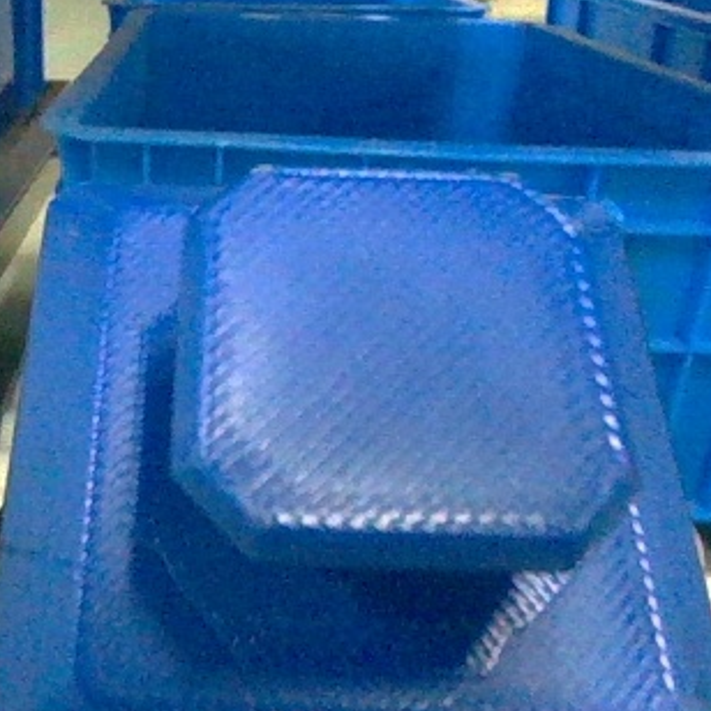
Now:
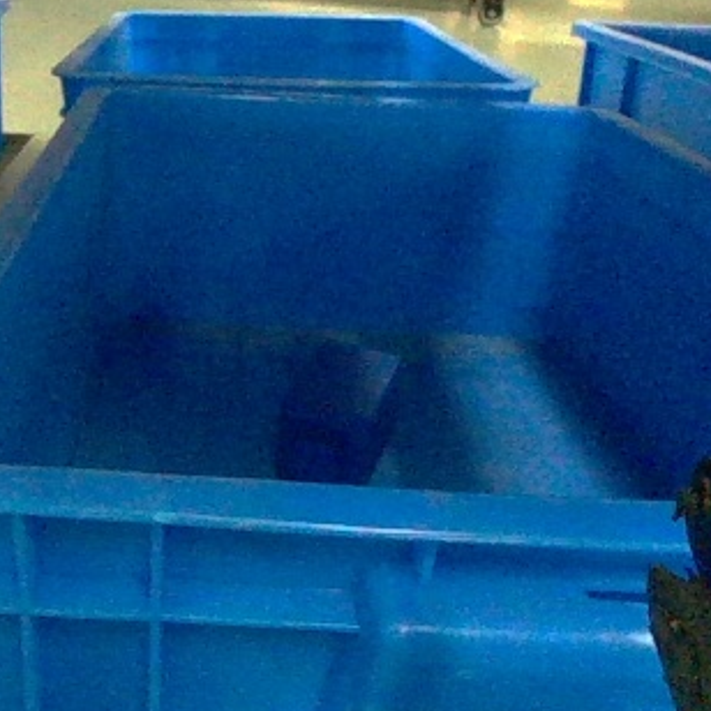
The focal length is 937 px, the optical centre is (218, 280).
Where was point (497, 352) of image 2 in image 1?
hidden
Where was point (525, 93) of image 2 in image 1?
[478, 13]
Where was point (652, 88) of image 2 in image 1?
[600, 26]
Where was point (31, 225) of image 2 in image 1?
[115, 66]
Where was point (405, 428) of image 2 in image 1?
hidden
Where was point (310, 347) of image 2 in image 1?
hidden
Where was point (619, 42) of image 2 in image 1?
out of view
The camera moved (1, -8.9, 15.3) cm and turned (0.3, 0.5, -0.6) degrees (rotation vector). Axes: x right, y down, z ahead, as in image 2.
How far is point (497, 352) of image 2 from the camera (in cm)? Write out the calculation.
Same point in image 1: hidden, so can't triangulate
Estimated depth ~ 59.2 cm
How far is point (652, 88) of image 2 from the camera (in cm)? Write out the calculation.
Same point in image 1: (600, 26)
Lens distortion: small
With the camera's turn undone = (600, 26) rotated by (-0.3, -0.5, 0.6) degrees = (593, 36)
Disparity in x = 593 - 652 = -59 px
Pixels from centre = 593 - 218 = 375 px
Depth = (focal length * move right - pixels from centre * move ahead) / disparity = (937 * 1 - 375 * 15.3) / (-59) = (937 - 5737.5) / (-59) = -4800.5 / (-59) = 81.4 cm
